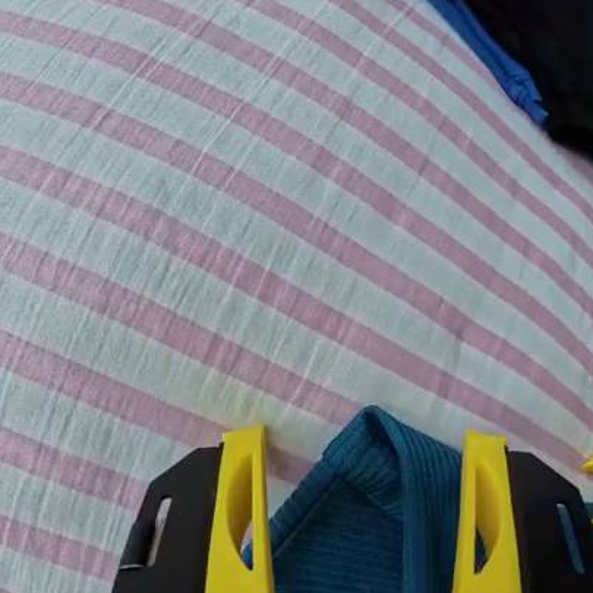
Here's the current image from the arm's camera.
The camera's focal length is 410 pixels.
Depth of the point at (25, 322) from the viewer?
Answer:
roughly 16.3 centimetres
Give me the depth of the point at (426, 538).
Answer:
roughly 18.3 centimetres
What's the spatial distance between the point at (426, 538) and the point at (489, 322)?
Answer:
roughly 13.6 centimetres
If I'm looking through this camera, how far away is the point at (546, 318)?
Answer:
roughly 25.4 centimetres
